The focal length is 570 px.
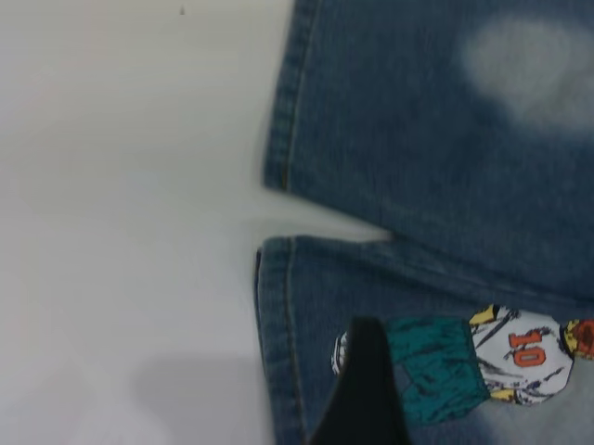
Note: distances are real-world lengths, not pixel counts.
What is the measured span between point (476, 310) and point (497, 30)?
0.21m

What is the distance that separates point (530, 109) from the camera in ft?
1.27

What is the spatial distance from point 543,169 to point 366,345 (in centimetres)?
30.3

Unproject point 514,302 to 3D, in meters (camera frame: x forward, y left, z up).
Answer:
(0.332, -0.123, -0.043)

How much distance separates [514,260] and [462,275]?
0.04 metres

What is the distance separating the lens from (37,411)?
0.28 metres

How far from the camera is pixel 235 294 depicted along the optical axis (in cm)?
31.6

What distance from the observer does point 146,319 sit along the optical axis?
1.001 ft

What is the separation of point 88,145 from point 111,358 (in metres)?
0.13

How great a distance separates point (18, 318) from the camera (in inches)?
11.68

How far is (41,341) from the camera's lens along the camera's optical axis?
294 millimetres

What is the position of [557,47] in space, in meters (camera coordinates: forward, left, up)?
(0.411, -0.182, 0.130)

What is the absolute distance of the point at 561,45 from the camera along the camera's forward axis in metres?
0.41

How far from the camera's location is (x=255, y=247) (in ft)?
1.07

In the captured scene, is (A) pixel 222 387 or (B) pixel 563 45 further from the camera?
(B) pixel 563 45

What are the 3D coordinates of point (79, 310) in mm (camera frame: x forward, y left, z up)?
(302, 118, -43)

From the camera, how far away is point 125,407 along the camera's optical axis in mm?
288

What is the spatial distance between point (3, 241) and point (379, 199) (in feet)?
0.69

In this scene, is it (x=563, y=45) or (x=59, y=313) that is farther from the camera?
(x=563, y=45)

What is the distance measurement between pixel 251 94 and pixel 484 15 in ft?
0.60
